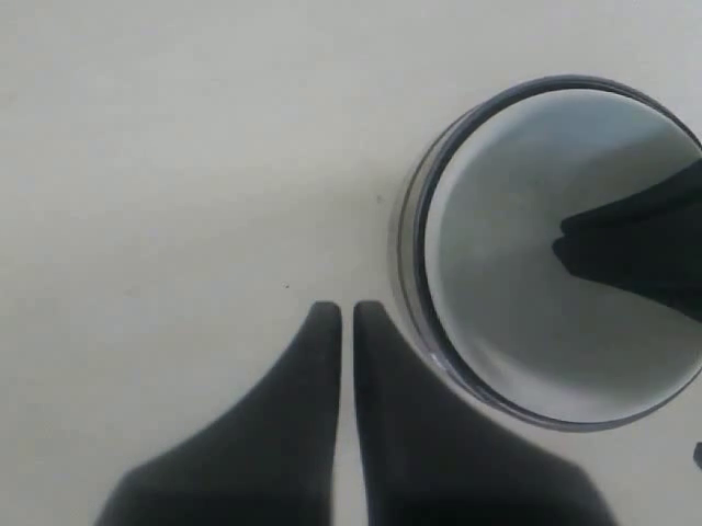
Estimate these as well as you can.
Range to the point at <156, 306>? No need to be exact. Reply in plain English. Answer: Somewhere near 0.26 metres.
Along the camera's viewing axis, how much farther is the point at <119, 101> than the point at <523, 470>? No need to be exact. Reply in plain English. Answer: It's 0.21 metres deeper.
Which is at a greater distance from the camera, the point at <129, 283> or the point at <513, 80>? Reply in plain English. Answer: That would be the point at <513, 80>.
What's the z-distance of the point at <85, 409> from the camera? No need to be exact. Reply in plain English. Answer: Around 0.25 metres.
how far is it the point at <85, 409> to the point at <281, 238>
No need to be exact. Reply in plain English. Answer: Somewhere around 0.12 metres.
what is distance between the point at <513, 80> and the point at <129, 283>
No need to be exact. Reply in plain English. Answer: Roughly 0.23 metres in a straight line.
If I'm looking through this camera, how far away is the point at <281, 238>? No need to be exact. Reply in plain English. Answer: 0.28 metres.
Distance of the point at <523, 470> relative to the point at <119, 101>? No need to be exact. Reply in plain English. Answer: Straight line: 0.26 metres.
